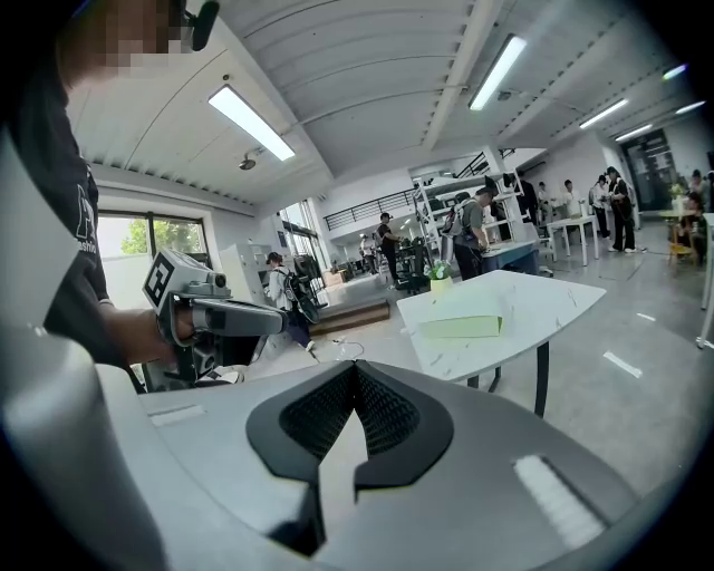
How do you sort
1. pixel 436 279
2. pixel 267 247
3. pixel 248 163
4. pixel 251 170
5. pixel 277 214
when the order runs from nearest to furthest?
1. pixel 436 279
2. pixel 248 163
3. pixel 251 170
4. pixel 267 247
5. pixel 277 214

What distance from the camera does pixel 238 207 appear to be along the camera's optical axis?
2.750 metres

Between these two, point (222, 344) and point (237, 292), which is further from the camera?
point (237, 292)

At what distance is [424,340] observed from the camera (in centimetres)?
50.7

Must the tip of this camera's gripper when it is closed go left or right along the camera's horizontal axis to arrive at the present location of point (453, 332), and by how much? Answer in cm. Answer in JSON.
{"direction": "right", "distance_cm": 29.7}

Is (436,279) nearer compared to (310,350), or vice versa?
(436,279)

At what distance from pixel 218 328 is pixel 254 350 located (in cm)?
6.4

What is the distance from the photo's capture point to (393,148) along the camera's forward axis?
2.700 meters

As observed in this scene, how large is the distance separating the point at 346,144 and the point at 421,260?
7.401 feet

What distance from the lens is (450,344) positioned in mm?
440

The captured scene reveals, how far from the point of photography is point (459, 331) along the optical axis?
45.0 cm

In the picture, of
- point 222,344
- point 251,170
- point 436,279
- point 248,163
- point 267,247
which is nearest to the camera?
point 222,344

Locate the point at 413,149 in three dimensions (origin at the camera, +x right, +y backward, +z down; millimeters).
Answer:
(1074, -2735, -2508)

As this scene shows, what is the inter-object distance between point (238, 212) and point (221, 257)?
3.677 ft

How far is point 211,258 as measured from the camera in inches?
89.46

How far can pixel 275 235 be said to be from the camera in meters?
4.009

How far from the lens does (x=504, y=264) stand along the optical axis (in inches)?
64.82

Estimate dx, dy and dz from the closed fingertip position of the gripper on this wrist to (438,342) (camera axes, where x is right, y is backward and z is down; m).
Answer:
(0.254, -0.362, 0.144)

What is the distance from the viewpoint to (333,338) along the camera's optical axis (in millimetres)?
2575

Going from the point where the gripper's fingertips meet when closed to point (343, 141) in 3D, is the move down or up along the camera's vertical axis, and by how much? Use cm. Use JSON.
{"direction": "up", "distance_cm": 216.7}

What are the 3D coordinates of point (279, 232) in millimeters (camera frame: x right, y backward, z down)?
(-2135, -4259, -1253)

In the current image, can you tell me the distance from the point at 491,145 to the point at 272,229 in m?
5.465

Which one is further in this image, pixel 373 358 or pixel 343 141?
pixel 343 141

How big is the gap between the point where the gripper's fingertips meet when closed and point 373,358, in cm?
182.2

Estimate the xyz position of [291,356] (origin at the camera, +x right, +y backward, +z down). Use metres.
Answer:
(-0.991, -2.295, 1.162)

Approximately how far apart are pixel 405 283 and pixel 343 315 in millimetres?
1259

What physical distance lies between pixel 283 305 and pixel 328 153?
249.1cm
